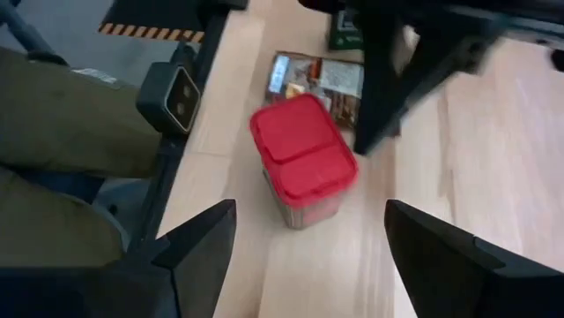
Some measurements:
how far forward along the gripper's pointing direction is the red-lidded squarish tin near x=308, y=158 relative to the finger tips
Give it in meters. Round it. 0.05
